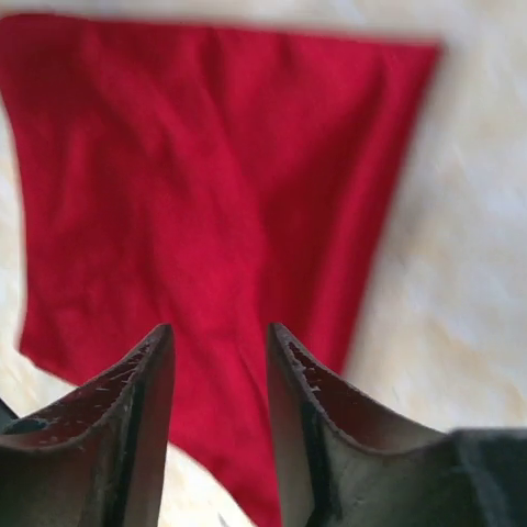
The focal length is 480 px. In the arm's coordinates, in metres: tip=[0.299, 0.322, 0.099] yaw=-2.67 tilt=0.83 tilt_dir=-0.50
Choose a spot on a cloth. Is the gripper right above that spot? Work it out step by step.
Cloth: pixel (211, 137)
Spot straight below the gripper: (316, 279)
Error right in the image ≈ -0.055 m
Error up in the image ≈ 0.064 m
Image right, in the arm's axes = (cos(yaw), sin(yaw)) = (cos(-2.67), sin(-2.67)) = (-0.891, -0.454)
Image up, in the arm's axes = (-sin(yaw), cos(yaw)) = (0.454, -0.891)
Move = error right × image right + error up × image up = -0.055 × (-0.891, -0.454) + 0.064 × (0.454, -0.891) = (0.078, -0.032) m
Target = tip + move = (0.299, 0.322) + (0.078, -0.032) = (0.377, 0.290) m
Distance to move = √(0.078² + (-0.032)²) = 0.084 m
Lined up (within 0.02 m)? 0.084 ≥ 0.02, so no
